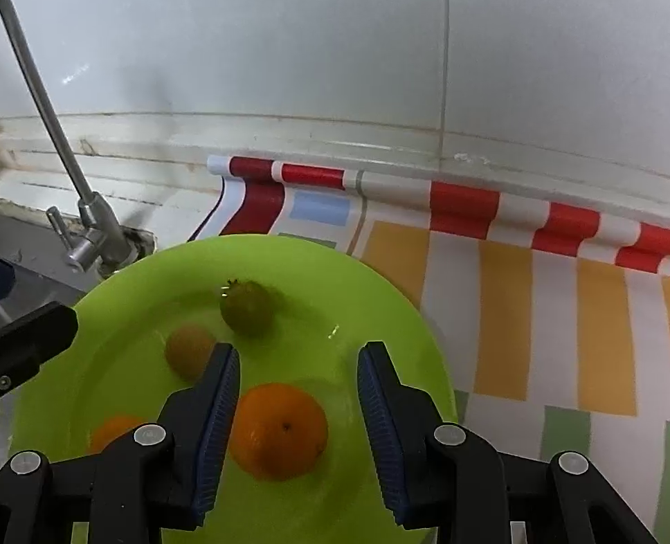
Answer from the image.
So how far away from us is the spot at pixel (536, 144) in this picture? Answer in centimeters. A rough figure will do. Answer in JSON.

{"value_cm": 23}

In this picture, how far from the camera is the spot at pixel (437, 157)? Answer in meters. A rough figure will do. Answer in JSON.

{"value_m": 0.26}

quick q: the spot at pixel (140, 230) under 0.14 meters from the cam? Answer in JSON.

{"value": false}

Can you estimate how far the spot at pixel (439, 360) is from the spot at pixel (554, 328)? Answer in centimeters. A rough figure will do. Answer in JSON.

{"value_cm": 8}

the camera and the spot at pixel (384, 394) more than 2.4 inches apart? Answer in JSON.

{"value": true}

